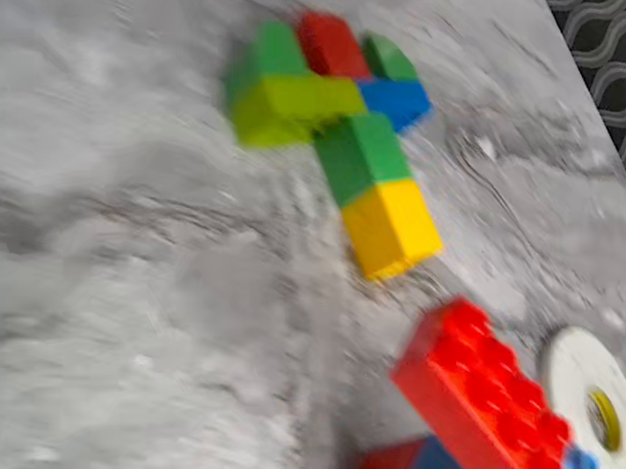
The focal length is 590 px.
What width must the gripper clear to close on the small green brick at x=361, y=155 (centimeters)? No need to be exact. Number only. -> 4
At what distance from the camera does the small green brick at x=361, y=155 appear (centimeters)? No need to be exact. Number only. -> 30
